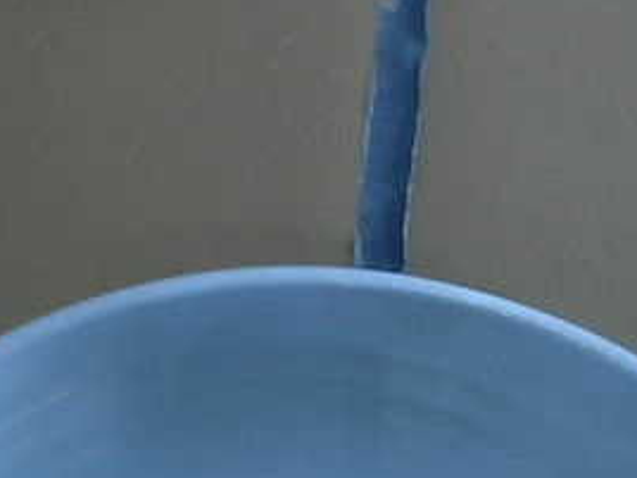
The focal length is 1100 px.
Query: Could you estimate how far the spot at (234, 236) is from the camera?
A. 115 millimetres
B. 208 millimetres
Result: B. 208 millimetres
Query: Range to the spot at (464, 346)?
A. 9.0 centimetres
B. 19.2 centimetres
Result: B. 19.2 centimetres
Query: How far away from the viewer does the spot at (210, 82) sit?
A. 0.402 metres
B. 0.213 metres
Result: B. 0.213 metres
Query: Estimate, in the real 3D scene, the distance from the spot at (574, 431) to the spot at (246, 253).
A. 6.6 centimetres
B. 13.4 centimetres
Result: A. 6.6 centimetres
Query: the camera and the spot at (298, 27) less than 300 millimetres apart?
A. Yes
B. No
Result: A. Yes
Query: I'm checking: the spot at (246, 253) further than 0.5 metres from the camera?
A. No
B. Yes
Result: A. No
